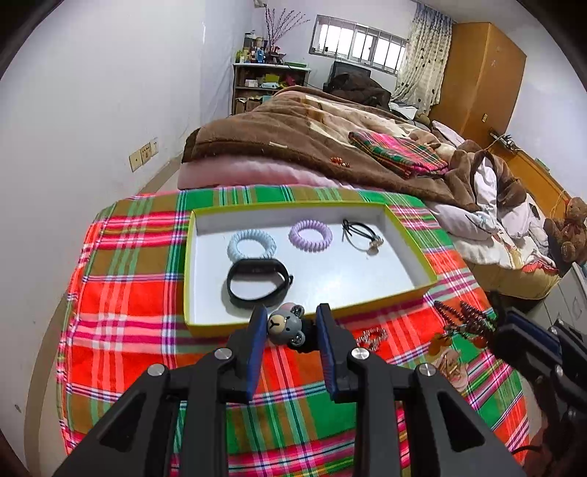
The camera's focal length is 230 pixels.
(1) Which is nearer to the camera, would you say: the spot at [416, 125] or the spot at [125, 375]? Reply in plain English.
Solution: The spot at [125, 375] is the nearer one.
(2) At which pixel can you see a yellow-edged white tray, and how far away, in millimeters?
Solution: [410, 250], 279 mm
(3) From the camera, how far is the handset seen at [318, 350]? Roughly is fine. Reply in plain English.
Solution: The camera can't see the handset from here.
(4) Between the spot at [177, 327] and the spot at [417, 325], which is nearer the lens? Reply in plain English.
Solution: The spot at [177, 327] is closest.
